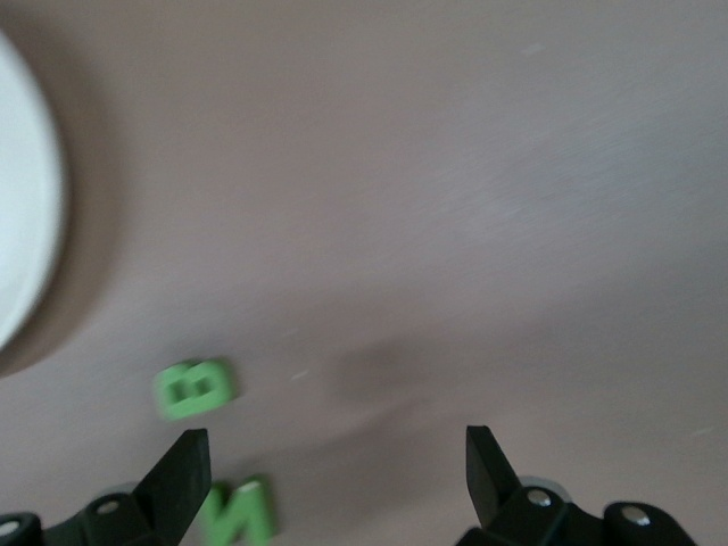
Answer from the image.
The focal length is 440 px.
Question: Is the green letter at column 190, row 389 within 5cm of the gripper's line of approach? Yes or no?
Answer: No

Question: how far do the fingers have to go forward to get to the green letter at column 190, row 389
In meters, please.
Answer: 0.047

